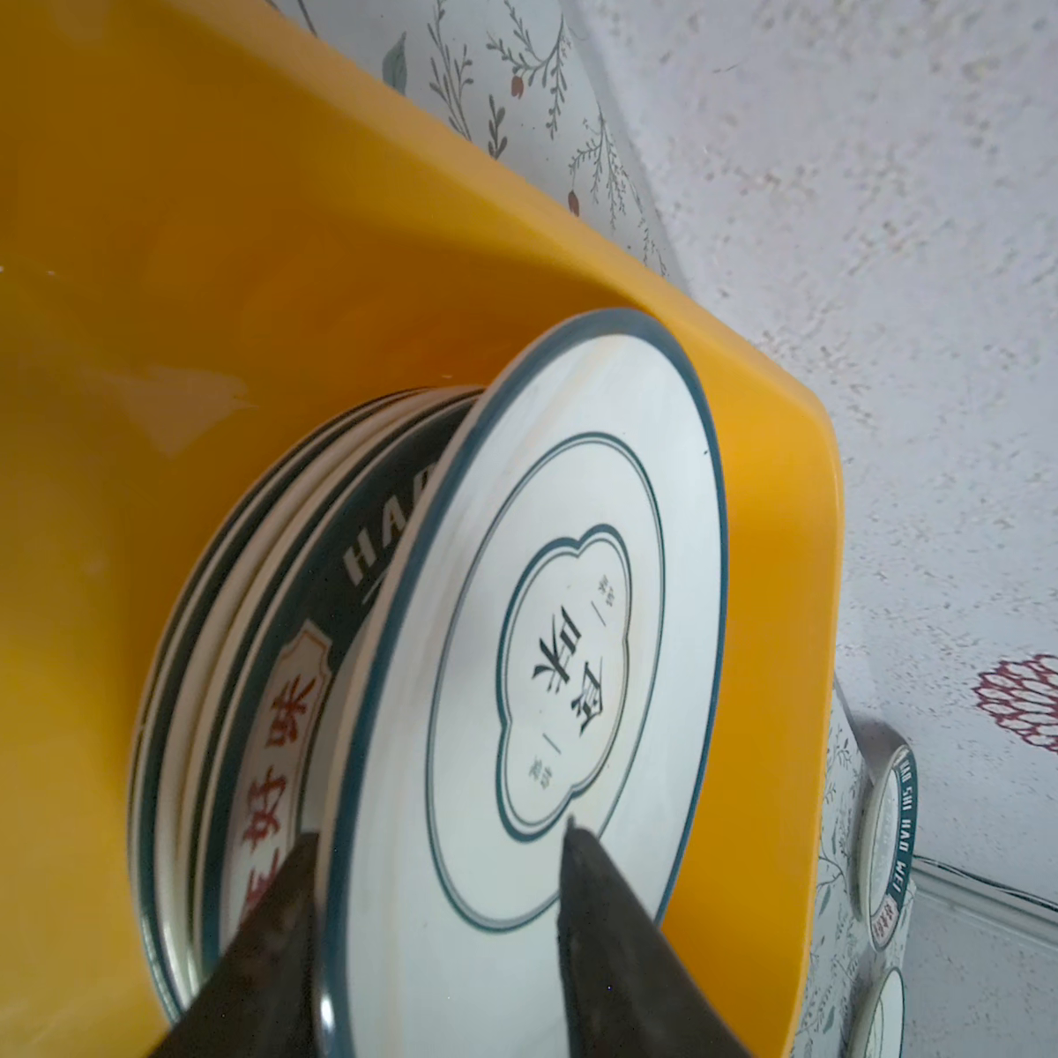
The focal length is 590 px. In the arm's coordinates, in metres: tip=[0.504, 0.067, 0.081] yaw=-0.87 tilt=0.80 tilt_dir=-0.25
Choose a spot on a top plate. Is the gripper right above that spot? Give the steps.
Top plate: at (565, 569)
Spot straight below the gripper: (439, 863)
Offset right in the picture: about 0.045 m
Offset up in the picture: about 0.041 m
Picture right, in the arm's axes = (cos(yaw), sin(yaw)) = (cos(-0.87), sin(-0.87)) = (0.645, -0.764)
Picture up, in the arm's axes = (-sin(yaw), cos(yaw)) = (0.764, 0.645)
Move = offset right * picture right + offset up * picture up = 0.045 * (0.645, -0.764) + 0.041 * (0.764, 0.645) = (0.060, -0.008) m
Goal = tip + move = (0.504, 0.067) + (0.060, -0.008) = (0.564, 0.059) m
Distance to move = sqrt(0.060^2 + (-0.008)^2) = 0.061 m
Lined up (within 0.02 m)? 0.061 >= 0.02, so no
